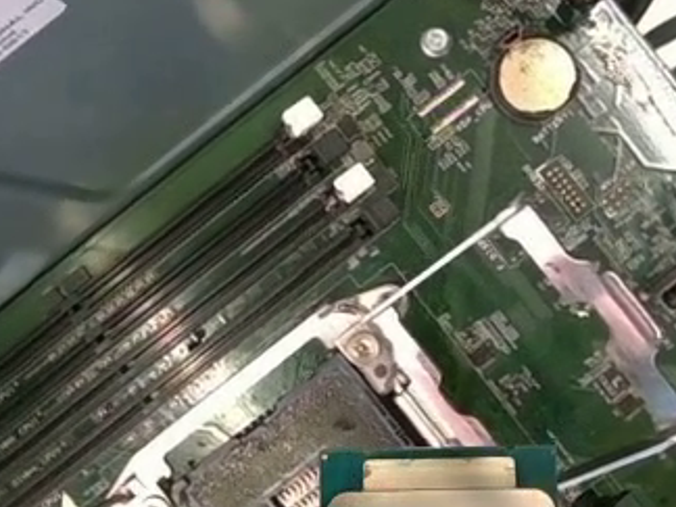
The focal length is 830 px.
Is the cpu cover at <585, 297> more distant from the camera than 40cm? No.
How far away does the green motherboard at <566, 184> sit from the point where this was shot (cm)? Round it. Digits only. 22
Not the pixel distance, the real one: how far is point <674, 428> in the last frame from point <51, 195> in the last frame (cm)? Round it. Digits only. 17
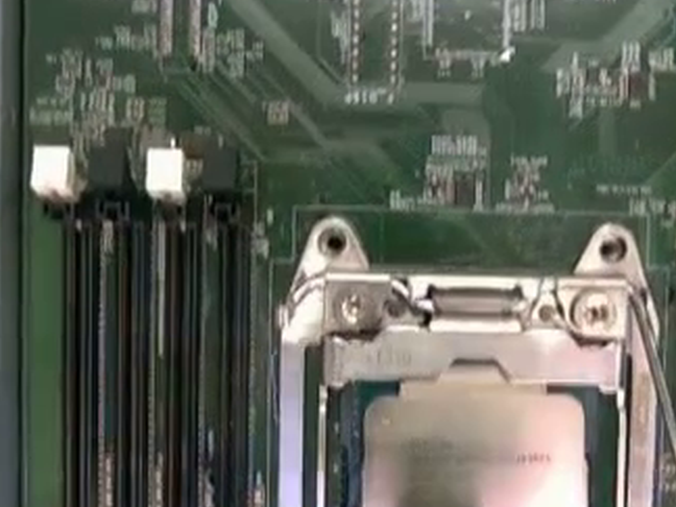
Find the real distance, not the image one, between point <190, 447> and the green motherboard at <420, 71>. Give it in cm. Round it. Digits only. 9
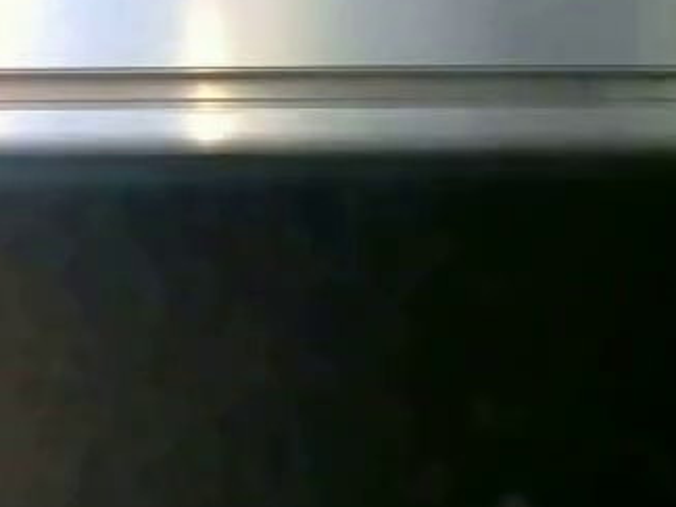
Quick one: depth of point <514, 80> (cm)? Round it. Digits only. 19
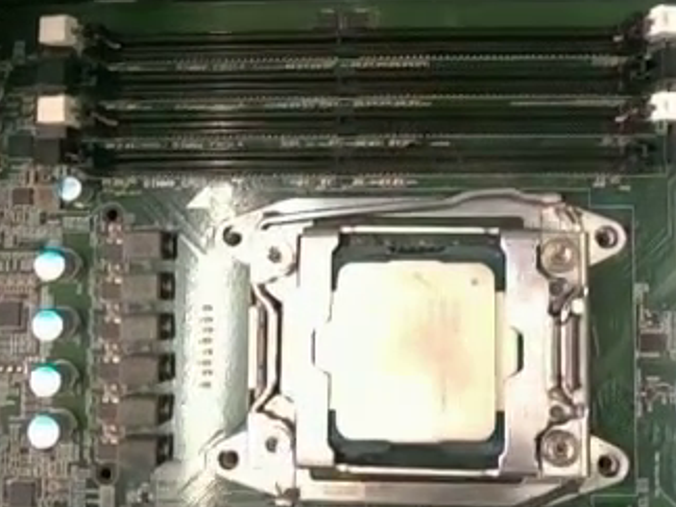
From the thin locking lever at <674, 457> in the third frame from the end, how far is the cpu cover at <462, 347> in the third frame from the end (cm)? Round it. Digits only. 5
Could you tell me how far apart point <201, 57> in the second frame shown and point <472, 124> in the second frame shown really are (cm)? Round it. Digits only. 6
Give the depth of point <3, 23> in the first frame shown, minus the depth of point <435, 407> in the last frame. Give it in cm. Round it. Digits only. -8
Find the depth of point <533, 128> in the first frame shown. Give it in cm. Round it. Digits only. 22
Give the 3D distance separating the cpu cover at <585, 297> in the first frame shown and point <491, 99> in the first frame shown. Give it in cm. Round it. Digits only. 6
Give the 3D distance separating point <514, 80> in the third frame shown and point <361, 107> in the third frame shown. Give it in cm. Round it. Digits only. 4
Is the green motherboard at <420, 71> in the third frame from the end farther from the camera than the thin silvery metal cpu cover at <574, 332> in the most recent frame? No.
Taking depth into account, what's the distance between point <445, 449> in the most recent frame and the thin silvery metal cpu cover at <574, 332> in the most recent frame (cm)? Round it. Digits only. 4
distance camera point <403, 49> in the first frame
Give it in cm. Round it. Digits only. 22
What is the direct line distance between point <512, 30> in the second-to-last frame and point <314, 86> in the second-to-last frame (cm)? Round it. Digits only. 5
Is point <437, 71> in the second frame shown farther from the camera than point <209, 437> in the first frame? No.
